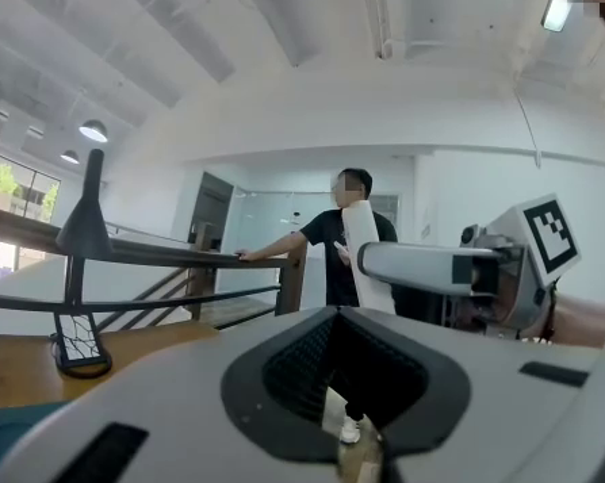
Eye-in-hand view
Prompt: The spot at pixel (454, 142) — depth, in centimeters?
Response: About 136cm.

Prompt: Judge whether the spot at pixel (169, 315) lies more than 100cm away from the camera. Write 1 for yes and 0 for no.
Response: 1

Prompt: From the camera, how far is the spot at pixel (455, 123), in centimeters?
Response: About 135cm.

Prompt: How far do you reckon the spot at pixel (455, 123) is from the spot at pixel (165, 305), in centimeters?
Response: About 243cm.

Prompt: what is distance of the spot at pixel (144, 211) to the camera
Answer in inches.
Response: About 130in.

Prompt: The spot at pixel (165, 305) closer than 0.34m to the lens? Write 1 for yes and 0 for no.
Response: 0

